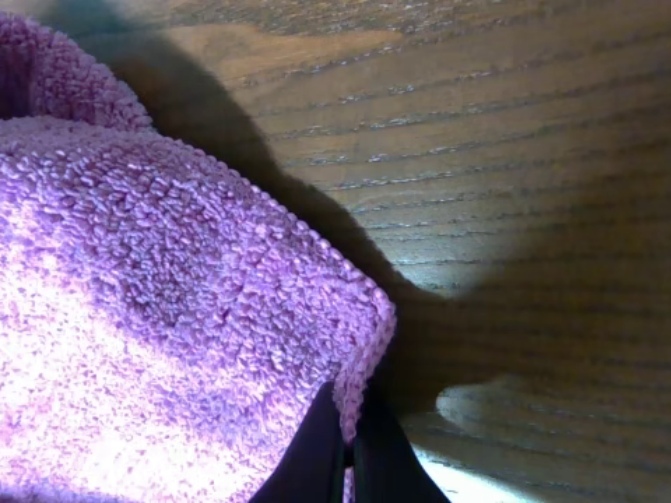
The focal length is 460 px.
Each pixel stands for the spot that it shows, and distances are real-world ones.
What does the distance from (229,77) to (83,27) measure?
5.3 centimetres

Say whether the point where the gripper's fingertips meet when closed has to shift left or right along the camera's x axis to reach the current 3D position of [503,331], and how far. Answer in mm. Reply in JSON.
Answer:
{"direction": "right", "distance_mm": 28}

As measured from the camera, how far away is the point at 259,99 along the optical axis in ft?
0.32

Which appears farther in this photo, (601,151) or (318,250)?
(318,250)

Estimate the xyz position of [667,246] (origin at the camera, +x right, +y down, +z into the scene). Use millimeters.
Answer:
(50, -1, 66)

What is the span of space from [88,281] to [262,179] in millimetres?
44

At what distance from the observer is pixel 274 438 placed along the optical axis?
0.10m

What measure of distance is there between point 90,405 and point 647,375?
12.2 cm

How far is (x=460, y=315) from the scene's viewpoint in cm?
8.4

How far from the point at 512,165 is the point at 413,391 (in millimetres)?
48

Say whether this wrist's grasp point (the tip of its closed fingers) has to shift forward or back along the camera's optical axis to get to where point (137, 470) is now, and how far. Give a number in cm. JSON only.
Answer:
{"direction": "forward", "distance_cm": 2.4}

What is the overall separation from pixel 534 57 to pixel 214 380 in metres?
0.09

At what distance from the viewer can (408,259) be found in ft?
0.28

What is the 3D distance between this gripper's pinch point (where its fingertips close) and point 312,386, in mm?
9

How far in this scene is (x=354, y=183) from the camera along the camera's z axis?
0.09 metres

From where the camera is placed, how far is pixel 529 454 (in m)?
0.08

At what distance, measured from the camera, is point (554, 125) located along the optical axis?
0.07 m

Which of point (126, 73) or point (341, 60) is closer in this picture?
point (341, 60)

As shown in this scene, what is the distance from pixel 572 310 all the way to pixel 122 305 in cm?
9.0

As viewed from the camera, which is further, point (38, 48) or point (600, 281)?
point (38, 48)

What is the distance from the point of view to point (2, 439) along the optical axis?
0.13 meters

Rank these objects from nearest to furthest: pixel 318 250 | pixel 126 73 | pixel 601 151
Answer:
pixel 601 151, pixel 318 250, pixel 126 73

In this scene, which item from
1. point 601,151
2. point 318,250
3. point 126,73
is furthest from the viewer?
point 126,73

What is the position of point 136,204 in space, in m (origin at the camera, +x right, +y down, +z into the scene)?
(-0.042, -0.010, 0.095)

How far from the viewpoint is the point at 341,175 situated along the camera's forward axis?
0.297ft

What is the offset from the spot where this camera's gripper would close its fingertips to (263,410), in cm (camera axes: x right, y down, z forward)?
(-1.7, 0.0, 0.5)

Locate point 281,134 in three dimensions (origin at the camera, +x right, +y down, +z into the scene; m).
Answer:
(-0.011, -0.025, 0.096)
